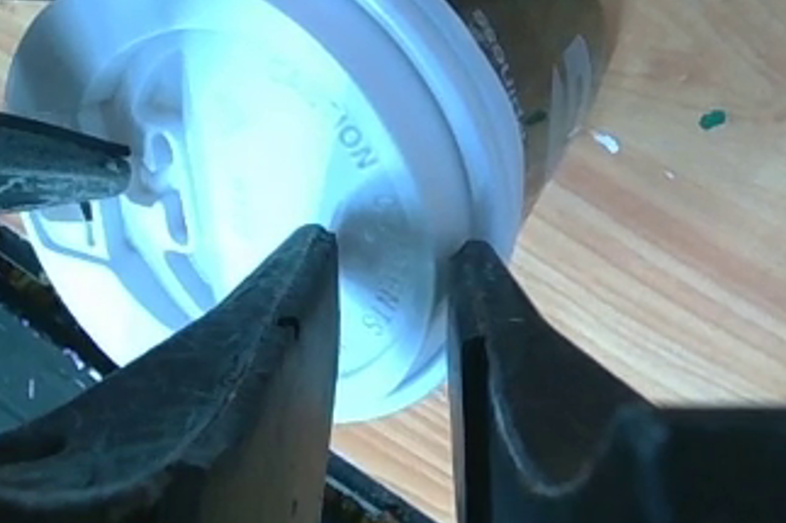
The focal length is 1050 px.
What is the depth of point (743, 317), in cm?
24.0
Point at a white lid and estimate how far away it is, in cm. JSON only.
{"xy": [246, 47], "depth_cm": 14.3}
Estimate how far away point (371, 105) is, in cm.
13.5
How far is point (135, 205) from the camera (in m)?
0.166
